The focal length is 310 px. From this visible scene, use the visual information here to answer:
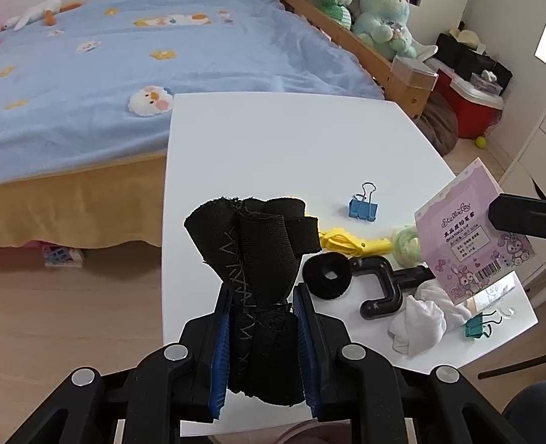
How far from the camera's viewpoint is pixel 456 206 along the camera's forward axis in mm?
166

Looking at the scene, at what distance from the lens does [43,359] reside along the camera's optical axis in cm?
53.3

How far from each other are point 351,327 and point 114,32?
3.511ft

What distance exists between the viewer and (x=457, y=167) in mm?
1237

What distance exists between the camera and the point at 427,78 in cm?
43.5

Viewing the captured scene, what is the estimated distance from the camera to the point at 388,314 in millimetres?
211

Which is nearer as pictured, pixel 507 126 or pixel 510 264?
pixel 510 264

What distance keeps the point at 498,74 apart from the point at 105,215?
180.8 centimetres

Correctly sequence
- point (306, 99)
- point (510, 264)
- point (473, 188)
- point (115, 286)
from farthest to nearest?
1. point (115, 286)
2. point (306, 99)
3. point (473, 188)
4. point (510, 264)

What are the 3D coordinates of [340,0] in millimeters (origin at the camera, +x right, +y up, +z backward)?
(270, 856, -952)

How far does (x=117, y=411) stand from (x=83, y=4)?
1649 mm

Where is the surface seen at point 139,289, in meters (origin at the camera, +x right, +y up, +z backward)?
(-0.329, -0.168, -0.696)

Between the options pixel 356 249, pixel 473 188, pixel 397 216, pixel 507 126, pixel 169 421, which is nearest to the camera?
pixel 169 421

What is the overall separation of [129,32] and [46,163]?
0.634 meters

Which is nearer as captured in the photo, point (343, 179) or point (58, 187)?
point (343, 179)

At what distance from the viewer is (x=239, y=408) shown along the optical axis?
16.3 cm

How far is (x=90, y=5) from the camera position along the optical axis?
3.181 feet

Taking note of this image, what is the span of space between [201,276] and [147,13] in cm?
117.5

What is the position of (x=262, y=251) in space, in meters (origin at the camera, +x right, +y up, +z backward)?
(-0.003, -0.010, -0.102)

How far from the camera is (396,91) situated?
0.475 m

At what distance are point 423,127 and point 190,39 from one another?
1.046 metres

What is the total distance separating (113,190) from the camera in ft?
1.571

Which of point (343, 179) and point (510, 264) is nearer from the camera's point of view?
point (510, 264)
